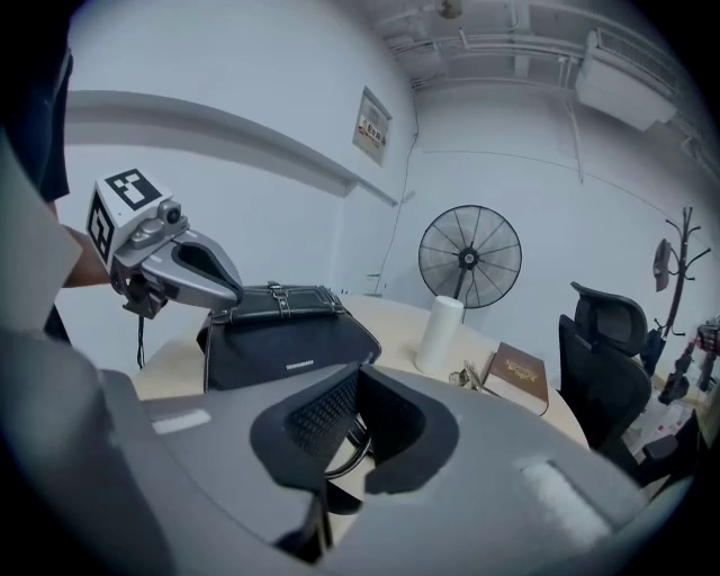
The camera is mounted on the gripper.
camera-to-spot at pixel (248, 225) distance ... 788 millimeters
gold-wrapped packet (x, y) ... not in frame
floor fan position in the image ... (469, 257)
